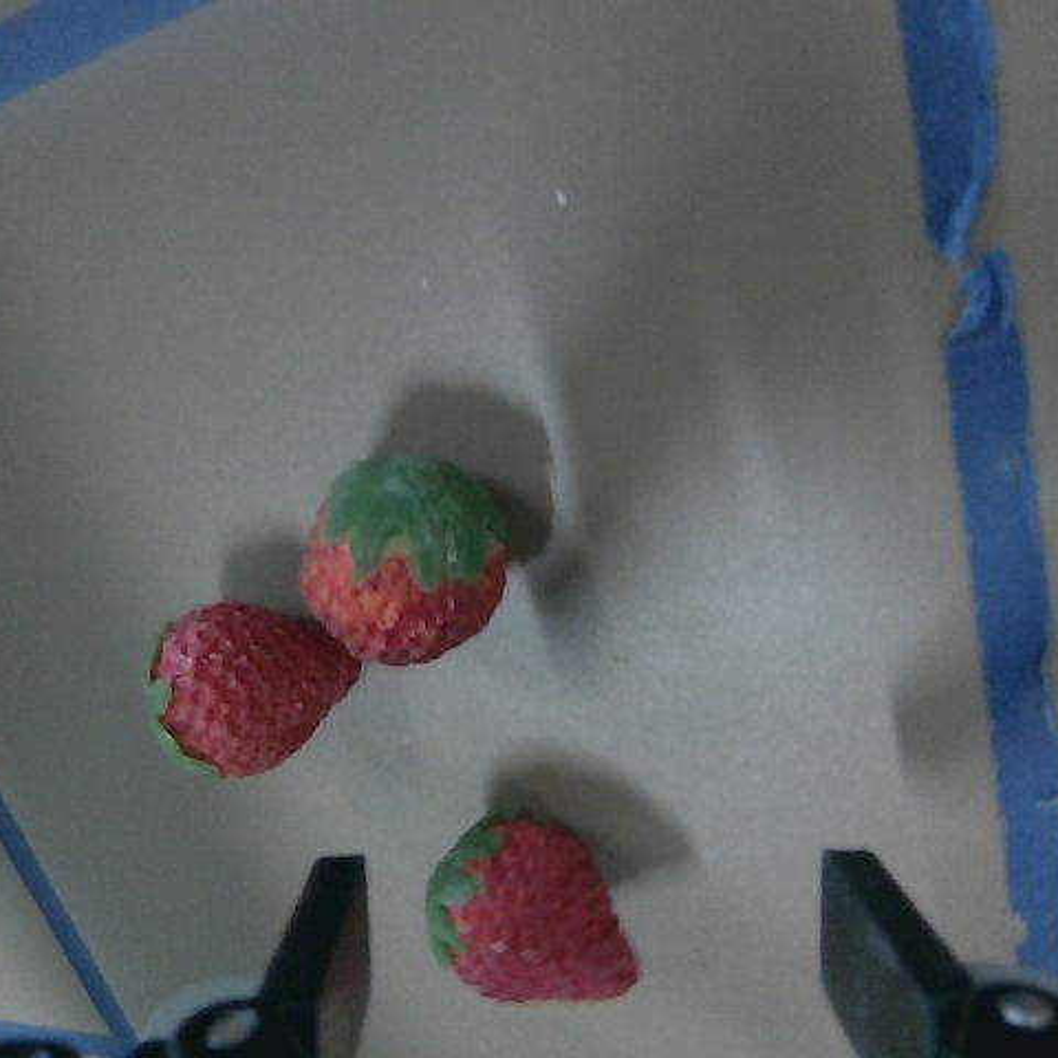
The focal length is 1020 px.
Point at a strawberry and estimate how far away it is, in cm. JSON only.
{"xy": [523, 924], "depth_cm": 18.0}
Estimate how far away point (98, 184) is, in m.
0.167
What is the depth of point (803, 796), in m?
0.173
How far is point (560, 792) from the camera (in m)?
0.192
